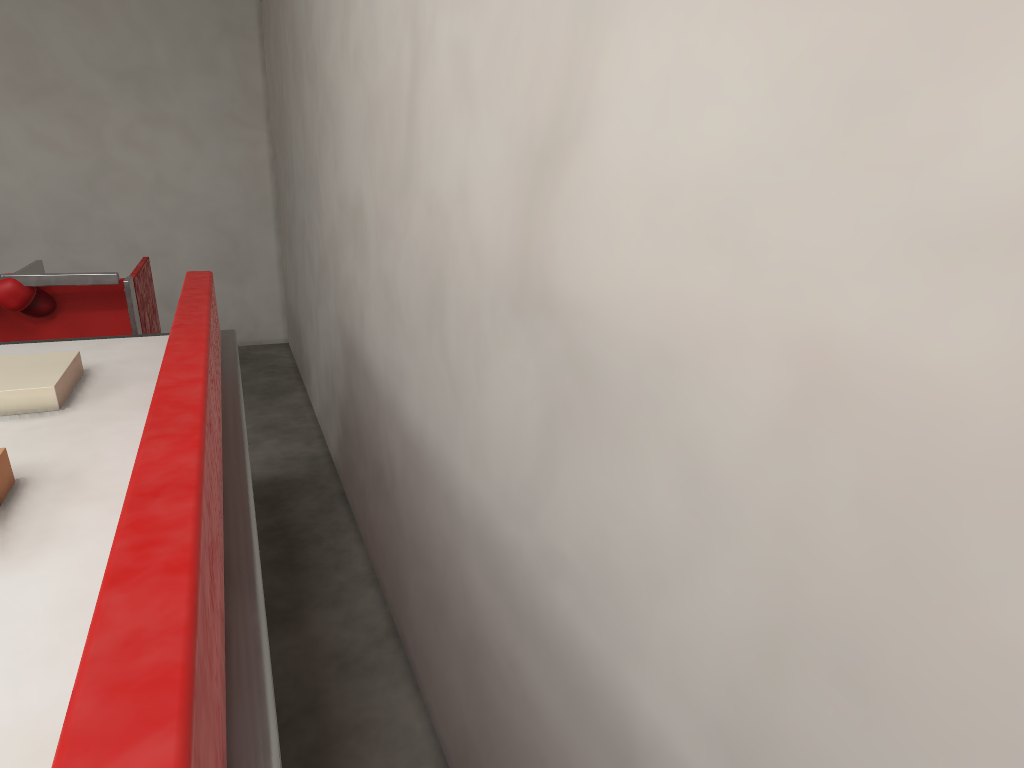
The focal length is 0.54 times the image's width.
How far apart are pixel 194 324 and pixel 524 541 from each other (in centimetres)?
91.7

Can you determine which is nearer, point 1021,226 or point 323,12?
point 1021,226

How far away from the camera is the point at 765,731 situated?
514mm

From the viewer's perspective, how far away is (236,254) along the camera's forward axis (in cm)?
460.1

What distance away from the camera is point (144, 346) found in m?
1.761

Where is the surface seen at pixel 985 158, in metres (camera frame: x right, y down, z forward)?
(0.271, -0.129, 0.323)

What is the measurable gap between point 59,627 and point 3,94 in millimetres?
4624

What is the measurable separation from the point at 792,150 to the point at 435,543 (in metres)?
1.224

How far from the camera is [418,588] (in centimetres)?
163.6

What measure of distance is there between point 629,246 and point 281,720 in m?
1.707

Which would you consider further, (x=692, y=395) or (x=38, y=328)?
(x=38, y=328)

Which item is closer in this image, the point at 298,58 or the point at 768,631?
the point at 768,631

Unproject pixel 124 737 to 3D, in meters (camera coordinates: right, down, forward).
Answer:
(-0.256, 0.234, 0.373)

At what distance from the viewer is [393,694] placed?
1.731 meters

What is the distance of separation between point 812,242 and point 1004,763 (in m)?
0.355

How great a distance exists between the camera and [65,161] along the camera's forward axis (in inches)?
155.28

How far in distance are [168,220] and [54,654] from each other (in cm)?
448.6

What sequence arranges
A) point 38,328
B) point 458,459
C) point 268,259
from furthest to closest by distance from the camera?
1. point 268,259
2. point 38,328
3. point 458,459

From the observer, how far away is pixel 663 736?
0.652 meters

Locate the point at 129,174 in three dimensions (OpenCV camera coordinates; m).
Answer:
(-2.795, -1.531, 4.124)

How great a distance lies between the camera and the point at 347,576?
221.5 centimetres

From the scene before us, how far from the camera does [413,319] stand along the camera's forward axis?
139.9 centimetres

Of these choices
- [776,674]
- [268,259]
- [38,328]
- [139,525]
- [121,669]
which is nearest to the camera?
[121,669]
